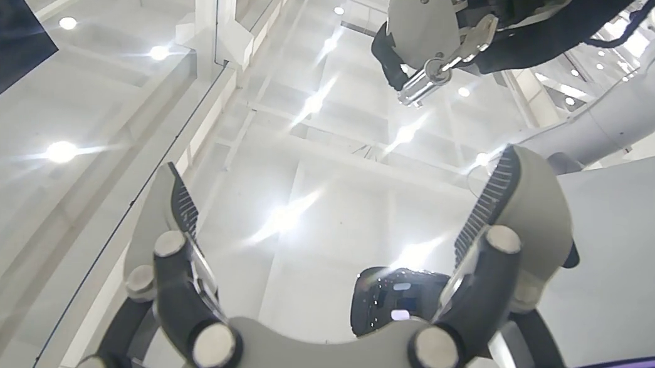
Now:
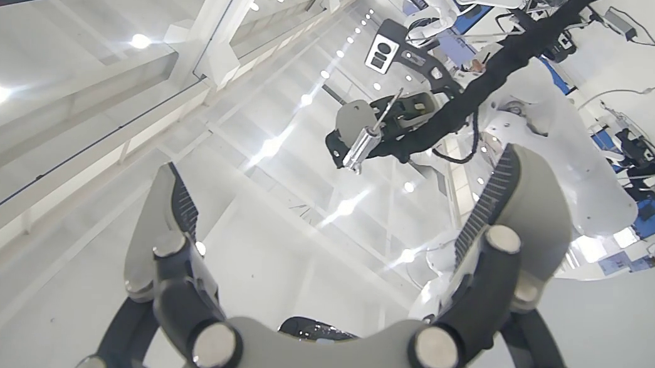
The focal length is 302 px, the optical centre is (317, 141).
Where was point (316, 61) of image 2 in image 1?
[325, 0]
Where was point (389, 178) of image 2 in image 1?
[442, 91]
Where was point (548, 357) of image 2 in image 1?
on the gripper
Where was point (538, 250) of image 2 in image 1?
on the gripper
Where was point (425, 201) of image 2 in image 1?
[486, 100]
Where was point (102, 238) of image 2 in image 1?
[201, 234]
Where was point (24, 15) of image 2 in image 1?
[53, 74]
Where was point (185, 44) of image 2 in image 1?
[197, 37]
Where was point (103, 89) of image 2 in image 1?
[147, 109]
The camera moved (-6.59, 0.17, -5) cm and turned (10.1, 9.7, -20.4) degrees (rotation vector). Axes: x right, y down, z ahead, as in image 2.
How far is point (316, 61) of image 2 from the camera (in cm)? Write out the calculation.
Same point in image 1: (325, 0)
Lens distortion: small
With the camera's turn undone = (325, 0) rotated by (-10.1, -9.7, 20.4) degrees = (312, 62)
Shift in x = 312 − 316 = -4 px, too small to triangulate
Depth by eye ≈ 699.4 cm
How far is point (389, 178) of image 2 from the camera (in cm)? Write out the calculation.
Same point in image 1: (442, 91)
Lens distortion: small
With the camera's turn undone = (442, 91) rotated by (-10.1, -9.7, 20.4) degrees = (386, 180)
Shift in x = 386 − 389 = -3 px, too small to triangulate
Depth by eye ≈ 590.0 cm
